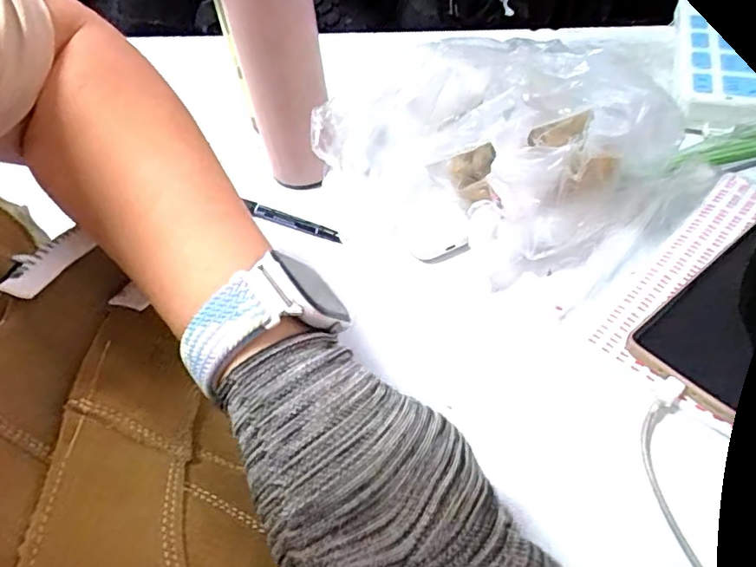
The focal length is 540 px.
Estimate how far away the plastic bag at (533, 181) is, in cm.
39.8
